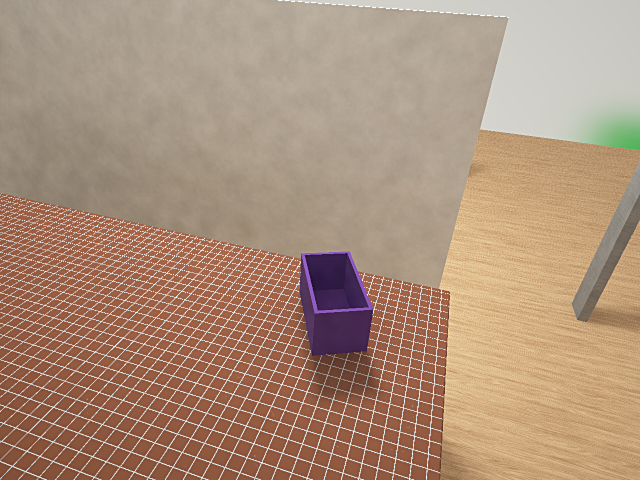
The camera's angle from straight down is 59 deg.
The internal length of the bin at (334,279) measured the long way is 0.145 meters.
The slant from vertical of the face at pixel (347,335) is 0 deg.
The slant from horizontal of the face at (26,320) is 0 deg.
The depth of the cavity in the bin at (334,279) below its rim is 0.079 meters.
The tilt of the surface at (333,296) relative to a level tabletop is 0 deg.
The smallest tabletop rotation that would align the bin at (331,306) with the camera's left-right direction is 81 deg.
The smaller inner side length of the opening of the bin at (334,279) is 0.076 meters.
